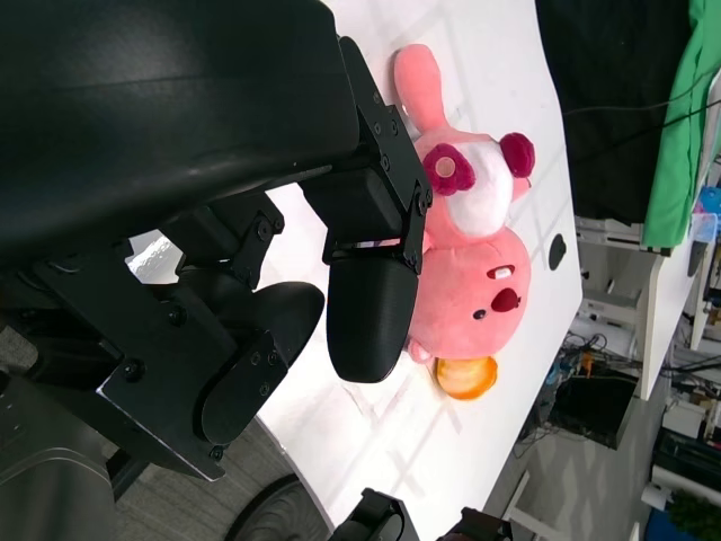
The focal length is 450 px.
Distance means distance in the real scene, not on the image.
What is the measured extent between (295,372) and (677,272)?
123.4 cm

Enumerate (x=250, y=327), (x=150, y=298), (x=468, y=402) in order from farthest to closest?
(x=468, y=402), (x=250, y=327), (x=150, y=298)

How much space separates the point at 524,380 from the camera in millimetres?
693

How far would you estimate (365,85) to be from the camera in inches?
4.50

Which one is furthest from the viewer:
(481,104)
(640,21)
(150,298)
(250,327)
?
(640,21)

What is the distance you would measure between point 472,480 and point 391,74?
0.54 m

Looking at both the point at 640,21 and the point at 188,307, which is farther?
the point at 640,21

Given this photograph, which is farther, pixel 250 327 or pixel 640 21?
pixel 640 21

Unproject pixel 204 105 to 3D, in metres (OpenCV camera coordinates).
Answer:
(-0.023, -0.024, 0.063)

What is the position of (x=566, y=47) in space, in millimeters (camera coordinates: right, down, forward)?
(349, -391, 775)

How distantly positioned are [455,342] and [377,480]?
0.634 ft

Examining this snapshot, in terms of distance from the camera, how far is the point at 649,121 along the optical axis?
0.80m

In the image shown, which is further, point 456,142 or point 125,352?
point 456,142

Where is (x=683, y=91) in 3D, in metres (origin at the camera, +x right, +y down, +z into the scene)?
(0.538, -0.304, 0.751)

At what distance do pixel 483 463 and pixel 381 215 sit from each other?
61.3 cm

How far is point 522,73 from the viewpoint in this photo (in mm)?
508

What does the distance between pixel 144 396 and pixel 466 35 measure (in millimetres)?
435

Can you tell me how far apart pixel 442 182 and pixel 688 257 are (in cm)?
132.4

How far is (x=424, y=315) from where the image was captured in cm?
33.3

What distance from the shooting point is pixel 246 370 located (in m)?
0.10

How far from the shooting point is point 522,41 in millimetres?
494

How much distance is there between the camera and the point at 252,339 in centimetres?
10.3

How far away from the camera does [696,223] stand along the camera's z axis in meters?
1.20
